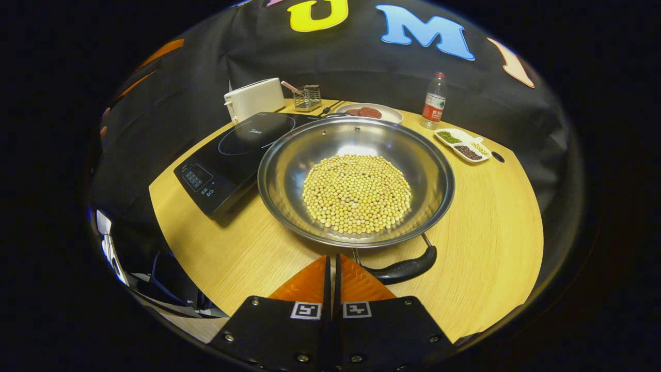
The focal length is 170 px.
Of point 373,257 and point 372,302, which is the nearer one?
point 372,302

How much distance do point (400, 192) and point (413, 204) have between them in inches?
1.25

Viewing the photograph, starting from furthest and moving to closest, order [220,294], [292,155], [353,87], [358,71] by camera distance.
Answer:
[353,87] → [358,71] → [292,155] → [220,294]

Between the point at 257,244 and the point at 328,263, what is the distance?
0.13 meters

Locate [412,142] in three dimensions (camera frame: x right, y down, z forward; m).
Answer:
(0.137, -0.090, 0.247)

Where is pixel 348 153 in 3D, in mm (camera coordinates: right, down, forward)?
(32, -75, 297)

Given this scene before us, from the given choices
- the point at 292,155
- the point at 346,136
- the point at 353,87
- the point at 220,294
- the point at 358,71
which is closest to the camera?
the point at 220,294

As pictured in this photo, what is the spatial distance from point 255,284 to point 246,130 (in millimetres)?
376

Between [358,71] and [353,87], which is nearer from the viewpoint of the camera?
[358,71]

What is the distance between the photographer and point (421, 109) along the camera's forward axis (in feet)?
1.63

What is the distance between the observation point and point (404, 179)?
24.9 centimetres

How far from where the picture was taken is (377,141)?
28.4 centimetres

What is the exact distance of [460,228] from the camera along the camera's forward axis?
19.4 centimetres

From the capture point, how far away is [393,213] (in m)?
0.21

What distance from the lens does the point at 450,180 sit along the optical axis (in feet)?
0.56

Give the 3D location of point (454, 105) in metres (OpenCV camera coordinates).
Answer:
(0.446, -0.349, 0.396)

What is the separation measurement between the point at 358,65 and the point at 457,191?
2.005 feet

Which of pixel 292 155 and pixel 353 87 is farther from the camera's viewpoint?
pixel 353 87

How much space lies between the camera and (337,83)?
1.866 ft

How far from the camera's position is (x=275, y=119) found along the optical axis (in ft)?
1.26

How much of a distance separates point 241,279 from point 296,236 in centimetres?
10.6

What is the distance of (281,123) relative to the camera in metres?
0.36

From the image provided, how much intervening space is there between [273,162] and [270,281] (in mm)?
183
